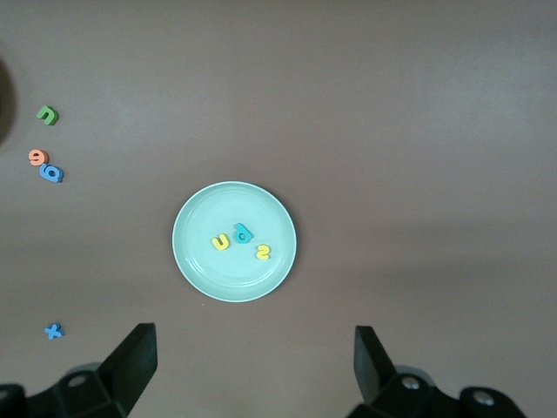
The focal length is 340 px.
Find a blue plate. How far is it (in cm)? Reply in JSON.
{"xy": [231, 274], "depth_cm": 56.7}
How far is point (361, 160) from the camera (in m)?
0.539
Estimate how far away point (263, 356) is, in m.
0.597
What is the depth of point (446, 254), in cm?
56.0
